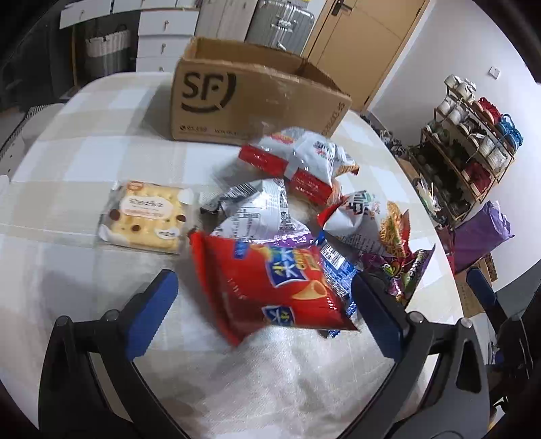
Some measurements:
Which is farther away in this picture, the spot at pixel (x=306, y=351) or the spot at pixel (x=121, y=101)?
The spot at pixel (x=121, y=101).
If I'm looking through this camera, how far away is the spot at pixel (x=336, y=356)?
14 centimeters.
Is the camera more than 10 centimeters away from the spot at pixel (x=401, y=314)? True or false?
False.
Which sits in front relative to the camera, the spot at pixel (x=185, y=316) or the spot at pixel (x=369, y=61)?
The spot at pixel (x=185, y=316).
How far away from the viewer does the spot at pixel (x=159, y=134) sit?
23 centimeters.
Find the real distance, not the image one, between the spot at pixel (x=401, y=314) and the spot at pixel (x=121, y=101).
42 centimeters.
